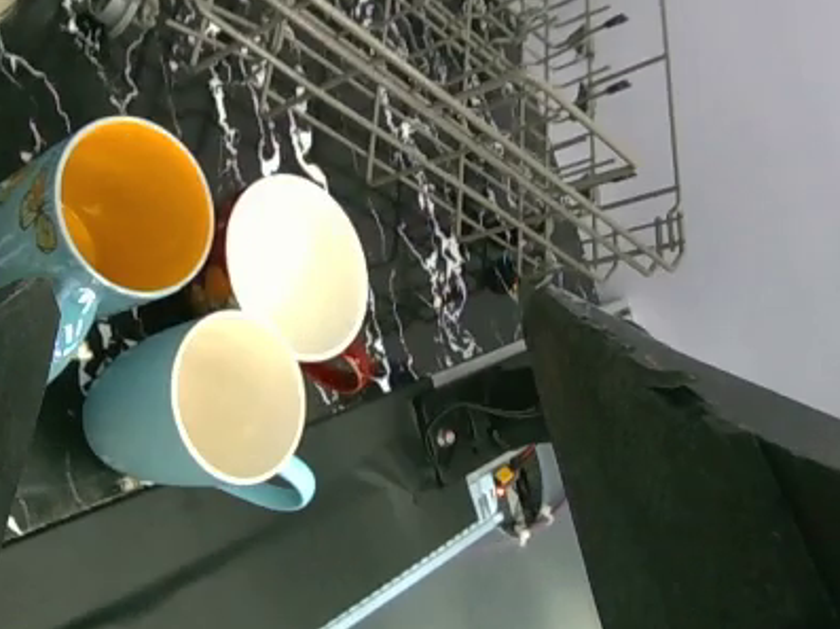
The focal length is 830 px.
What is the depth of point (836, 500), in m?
0.06
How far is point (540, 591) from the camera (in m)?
0.67
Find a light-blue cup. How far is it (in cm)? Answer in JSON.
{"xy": [202, 407], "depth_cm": 43.0}
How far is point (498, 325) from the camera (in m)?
0.75
